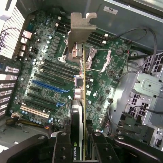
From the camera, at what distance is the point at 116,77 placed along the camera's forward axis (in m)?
0.412

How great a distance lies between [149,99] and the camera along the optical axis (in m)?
0.347

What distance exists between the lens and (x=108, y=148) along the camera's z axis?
3.36 inches

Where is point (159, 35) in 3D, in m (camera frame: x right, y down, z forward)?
(0.185, -0.110, 0.335)

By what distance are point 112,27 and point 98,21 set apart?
0.138ft

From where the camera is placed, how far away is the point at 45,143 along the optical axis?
93 millimetres

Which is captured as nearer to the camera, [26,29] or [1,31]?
[1,31]

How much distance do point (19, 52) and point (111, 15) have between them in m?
0.260

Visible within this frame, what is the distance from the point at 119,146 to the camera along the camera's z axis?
9.7 cm

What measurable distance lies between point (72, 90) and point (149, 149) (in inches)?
12.48

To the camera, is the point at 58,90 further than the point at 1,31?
Yes

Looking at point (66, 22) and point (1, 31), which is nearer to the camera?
point (1, 31)

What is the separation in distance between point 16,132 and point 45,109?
0.101m

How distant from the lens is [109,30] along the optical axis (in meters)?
0.390

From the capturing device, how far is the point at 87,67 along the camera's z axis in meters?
0.394

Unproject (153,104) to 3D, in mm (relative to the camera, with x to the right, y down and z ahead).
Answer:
(175, 56, 342)

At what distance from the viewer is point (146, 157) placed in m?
0.084
